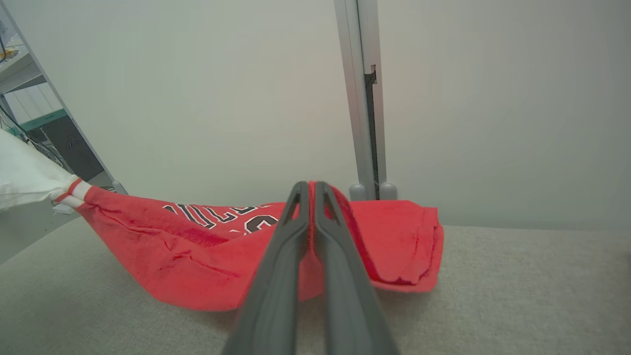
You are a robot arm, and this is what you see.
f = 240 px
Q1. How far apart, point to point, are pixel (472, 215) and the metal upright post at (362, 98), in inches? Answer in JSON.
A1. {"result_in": 14.3}

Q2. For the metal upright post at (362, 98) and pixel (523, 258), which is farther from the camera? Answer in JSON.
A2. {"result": "metal upright post at (362, 98)"}

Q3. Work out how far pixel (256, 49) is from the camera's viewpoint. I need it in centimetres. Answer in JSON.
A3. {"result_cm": 49.2}

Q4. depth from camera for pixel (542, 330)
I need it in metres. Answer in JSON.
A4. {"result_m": 0.167}

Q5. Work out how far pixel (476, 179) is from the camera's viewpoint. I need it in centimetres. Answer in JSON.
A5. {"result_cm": 49.9}

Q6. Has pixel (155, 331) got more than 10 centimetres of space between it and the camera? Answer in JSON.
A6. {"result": true}

